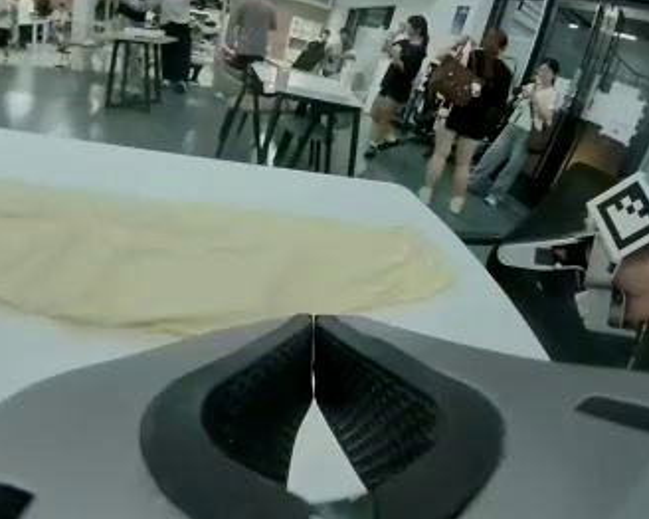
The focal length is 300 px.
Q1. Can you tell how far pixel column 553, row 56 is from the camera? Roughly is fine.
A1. 97 inches.

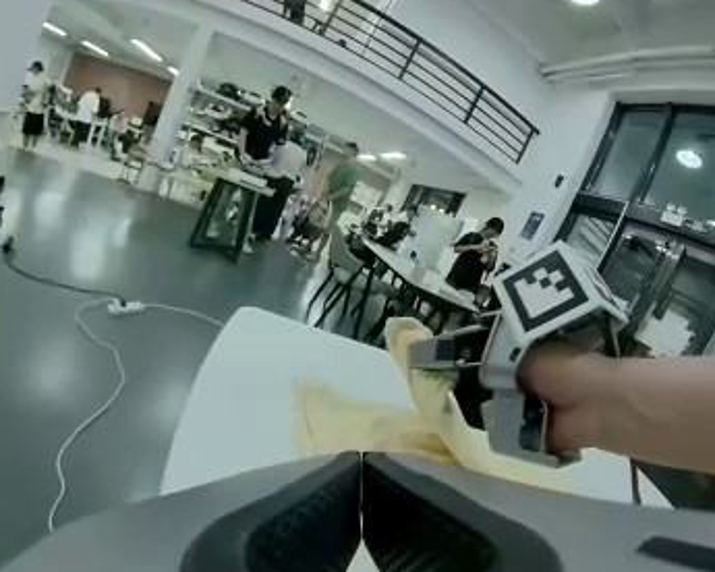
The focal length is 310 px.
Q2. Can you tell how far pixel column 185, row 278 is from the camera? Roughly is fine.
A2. 87 inches.

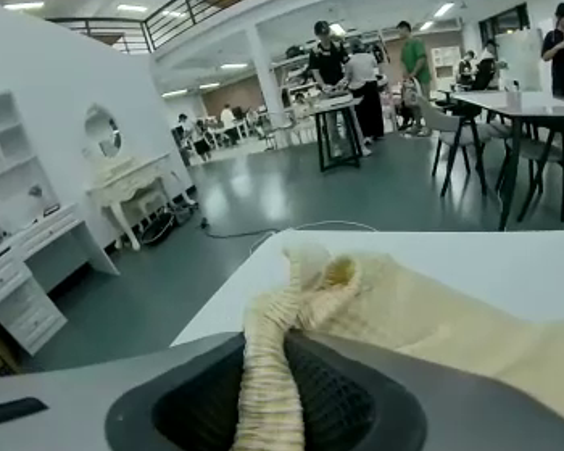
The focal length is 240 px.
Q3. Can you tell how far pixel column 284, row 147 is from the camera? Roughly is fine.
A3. 186 inches.

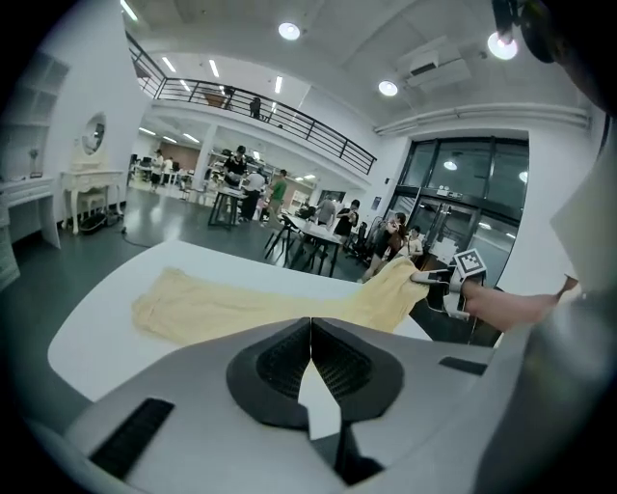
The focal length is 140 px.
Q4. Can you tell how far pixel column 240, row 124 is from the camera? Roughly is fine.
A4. 127 inches.

